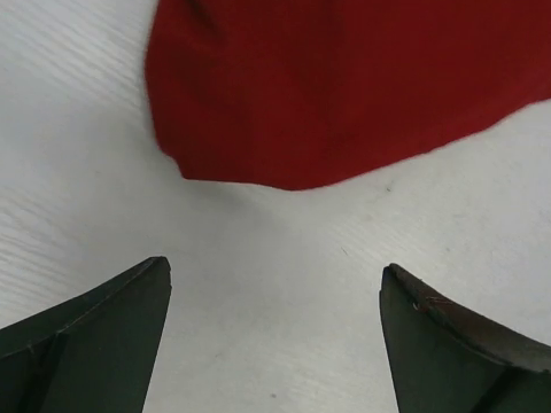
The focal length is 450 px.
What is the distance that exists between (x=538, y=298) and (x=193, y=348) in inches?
10.41

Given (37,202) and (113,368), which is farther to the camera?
(37,202)

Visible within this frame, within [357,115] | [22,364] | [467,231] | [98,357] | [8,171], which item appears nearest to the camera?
[22,364]

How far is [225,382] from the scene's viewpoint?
259 mm

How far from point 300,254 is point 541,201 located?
0.189m

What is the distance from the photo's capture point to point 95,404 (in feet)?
0.310

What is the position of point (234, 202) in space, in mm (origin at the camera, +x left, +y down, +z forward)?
(21, -2, 239)

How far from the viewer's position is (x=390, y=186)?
0.271 metres

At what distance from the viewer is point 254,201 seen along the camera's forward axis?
243 millimetres

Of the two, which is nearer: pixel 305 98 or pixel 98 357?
pixel 98 357

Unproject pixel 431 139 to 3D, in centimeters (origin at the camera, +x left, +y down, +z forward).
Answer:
(-9.1, -3.9, 26.2)

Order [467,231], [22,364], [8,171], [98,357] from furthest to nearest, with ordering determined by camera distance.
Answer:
1. [467,231]
2. [8,171]
3. [98,357]
4. [22,364]

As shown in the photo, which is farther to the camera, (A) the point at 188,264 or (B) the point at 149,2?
(A) the point at 188,264

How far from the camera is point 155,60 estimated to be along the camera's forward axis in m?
0.208

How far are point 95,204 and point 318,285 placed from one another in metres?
0.131

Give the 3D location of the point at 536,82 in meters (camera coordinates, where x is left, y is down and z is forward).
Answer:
(-0.161, -0.077, 0.274)

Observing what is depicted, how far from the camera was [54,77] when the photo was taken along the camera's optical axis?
0.658ft

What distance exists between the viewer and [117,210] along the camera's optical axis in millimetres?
220

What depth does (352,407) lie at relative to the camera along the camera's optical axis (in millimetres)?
296

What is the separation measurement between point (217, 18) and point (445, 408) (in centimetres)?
18.2

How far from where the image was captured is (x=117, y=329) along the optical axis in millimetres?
106

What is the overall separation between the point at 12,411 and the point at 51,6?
0.182 metres

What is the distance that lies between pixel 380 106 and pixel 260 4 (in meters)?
0.078
